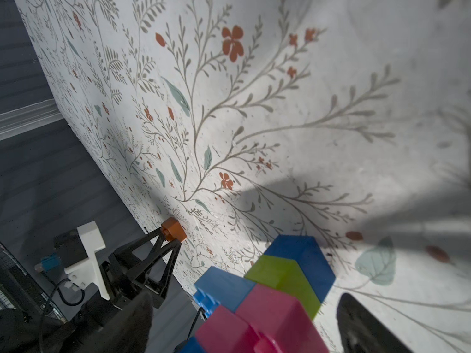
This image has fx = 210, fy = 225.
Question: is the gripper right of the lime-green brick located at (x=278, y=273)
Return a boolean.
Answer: False

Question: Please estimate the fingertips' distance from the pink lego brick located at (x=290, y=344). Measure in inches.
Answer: From the end effector fingertips to the pink lego brick located at (x=290, y=344) it is 0.9 inches.

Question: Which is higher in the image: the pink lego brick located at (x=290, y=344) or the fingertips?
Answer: In the image, the fingertips appear higher than the pink lego brick located at (x=290, y=344).

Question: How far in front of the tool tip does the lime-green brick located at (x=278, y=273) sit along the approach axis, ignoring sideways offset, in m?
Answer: The approach-axis offset between the TCP and the lime-green brick located at (x=278, y=273) is 0.022 metres.

